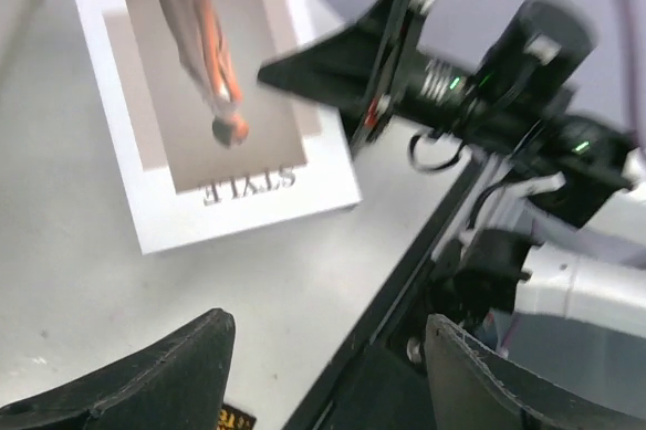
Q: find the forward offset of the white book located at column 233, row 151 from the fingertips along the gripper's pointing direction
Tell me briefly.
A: Roughly 196 millimeters ahead of the tips.
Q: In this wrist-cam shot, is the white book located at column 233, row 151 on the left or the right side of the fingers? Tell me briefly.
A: Left, that's it.
